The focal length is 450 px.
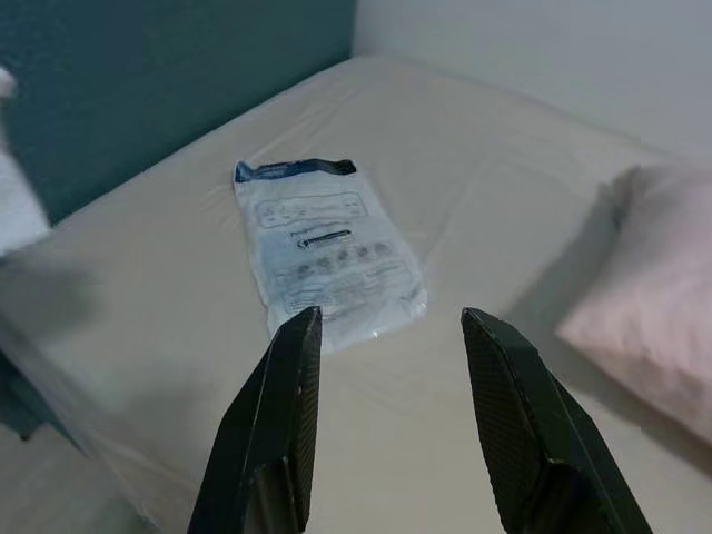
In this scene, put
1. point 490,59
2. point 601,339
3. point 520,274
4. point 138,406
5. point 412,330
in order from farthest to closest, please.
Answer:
1. point 490,59
2. point 520,274
3. point 412,330
4. point 138,406
5. point 601,339

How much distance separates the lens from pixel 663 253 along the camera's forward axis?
37.2 cm

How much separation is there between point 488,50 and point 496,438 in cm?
90.2

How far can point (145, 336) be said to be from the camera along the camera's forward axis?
436mm

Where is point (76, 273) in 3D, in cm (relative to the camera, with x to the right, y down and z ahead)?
(-30.0, 1.0, 48.5)

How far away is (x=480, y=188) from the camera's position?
2.160 feet

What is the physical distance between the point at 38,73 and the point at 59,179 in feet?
0.403

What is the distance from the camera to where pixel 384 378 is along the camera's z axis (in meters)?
0.424

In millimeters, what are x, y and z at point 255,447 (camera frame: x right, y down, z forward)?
(-15, 28, 69)

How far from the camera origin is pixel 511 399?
0.260ft

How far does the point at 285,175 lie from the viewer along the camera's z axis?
627 millimetres

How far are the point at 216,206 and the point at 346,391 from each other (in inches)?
11.83

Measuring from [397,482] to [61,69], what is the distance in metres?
0.516

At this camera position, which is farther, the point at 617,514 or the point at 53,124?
the point at 53,124

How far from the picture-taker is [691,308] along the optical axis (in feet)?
1.089

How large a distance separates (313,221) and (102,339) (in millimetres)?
260

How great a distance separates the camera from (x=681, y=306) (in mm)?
334

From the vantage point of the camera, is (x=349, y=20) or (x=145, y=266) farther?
(x=349, y=20)

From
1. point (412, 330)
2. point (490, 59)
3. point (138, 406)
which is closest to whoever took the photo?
point (138, 406)

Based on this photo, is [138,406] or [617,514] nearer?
[617,514]

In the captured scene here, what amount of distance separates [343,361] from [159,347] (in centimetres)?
17.3

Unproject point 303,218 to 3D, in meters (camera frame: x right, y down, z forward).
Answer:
(-0.067, -0.056, 0.568)

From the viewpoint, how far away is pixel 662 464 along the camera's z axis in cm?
38.5
